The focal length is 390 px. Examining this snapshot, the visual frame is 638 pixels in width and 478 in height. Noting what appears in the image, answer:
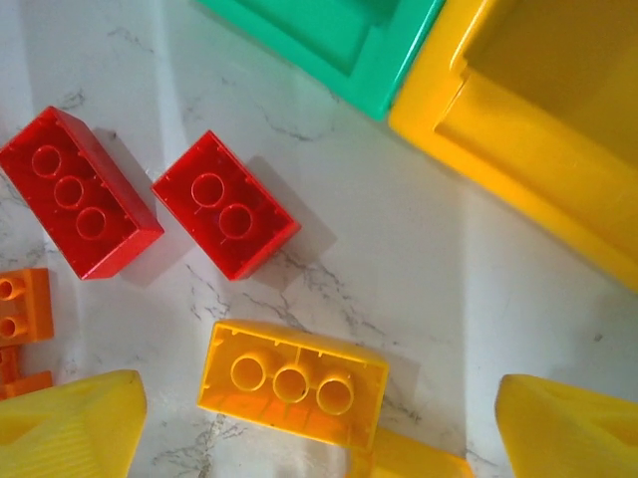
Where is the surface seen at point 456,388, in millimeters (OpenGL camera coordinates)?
(53, -57, -151)

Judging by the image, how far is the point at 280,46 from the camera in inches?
5.36

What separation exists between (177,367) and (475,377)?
0.396 ft

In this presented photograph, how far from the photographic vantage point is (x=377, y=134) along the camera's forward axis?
16.0 cm

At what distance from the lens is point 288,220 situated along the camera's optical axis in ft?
0.455

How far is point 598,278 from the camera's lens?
147 millimetres

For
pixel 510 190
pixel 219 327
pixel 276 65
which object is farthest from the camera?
pixel 276 65

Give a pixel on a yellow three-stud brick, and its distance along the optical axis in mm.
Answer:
[292,383], 141 mm

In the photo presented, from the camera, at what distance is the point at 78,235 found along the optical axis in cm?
15.1

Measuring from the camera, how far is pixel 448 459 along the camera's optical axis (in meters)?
0.145

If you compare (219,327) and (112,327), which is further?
(112,327)

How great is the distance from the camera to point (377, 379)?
0.446 feet

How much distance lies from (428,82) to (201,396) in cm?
12.8

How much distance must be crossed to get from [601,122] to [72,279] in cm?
22.6

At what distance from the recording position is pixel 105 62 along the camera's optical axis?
6.94 inches

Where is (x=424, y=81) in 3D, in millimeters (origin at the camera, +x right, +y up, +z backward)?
(30, 47, -113)

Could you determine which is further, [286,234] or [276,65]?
[276,65]

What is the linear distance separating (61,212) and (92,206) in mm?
13
